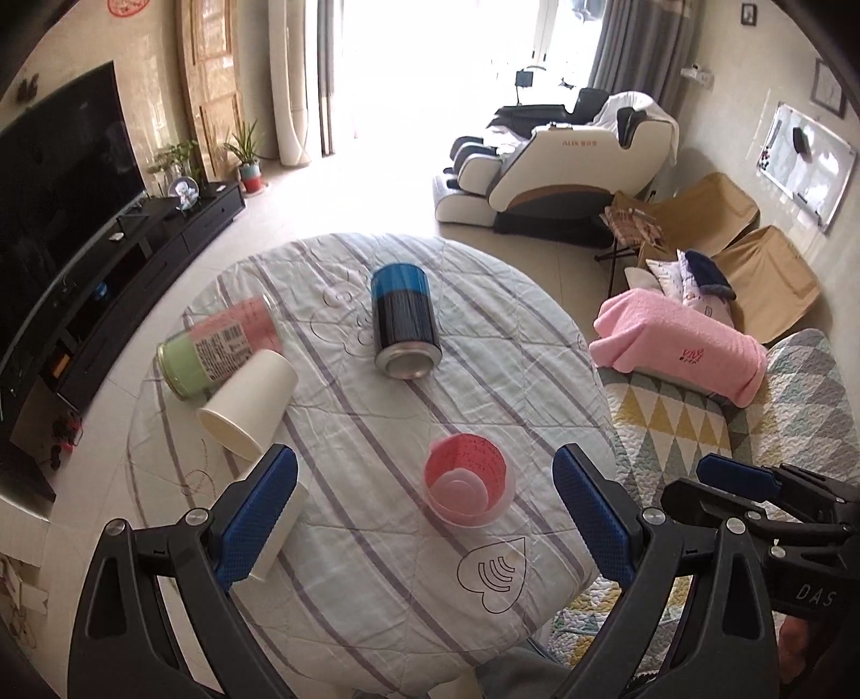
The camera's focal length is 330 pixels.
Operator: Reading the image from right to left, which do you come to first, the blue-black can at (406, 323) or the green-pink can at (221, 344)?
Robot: the blue-black can
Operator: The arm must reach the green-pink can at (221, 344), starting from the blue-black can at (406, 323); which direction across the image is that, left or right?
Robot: left
